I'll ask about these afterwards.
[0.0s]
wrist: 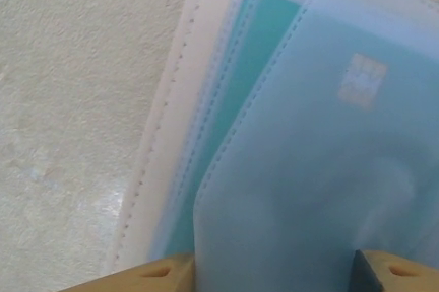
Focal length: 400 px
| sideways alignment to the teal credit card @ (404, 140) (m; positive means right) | 0.028 |
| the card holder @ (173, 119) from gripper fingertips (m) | 0.046 |
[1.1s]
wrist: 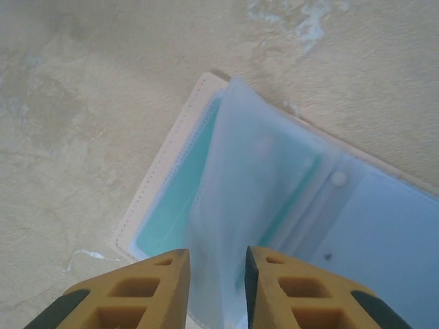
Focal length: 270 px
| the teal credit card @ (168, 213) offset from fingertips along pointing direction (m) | 0.047 |
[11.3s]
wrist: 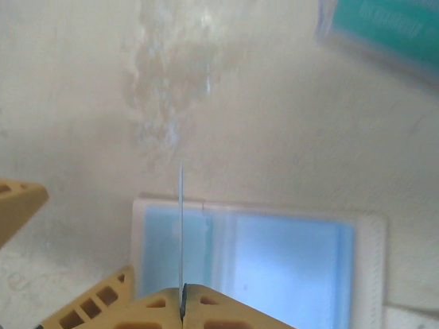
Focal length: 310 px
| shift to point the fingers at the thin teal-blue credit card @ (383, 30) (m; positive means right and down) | (0.089, -0.073) |
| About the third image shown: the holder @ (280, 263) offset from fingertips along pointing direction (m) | 0.069 |
